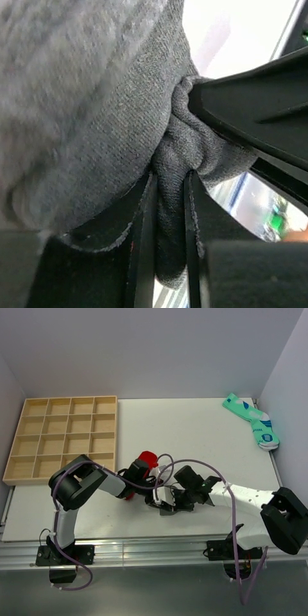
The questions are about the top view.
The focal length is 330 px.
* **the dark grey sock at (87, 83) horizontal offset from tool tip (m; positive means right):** -0.024
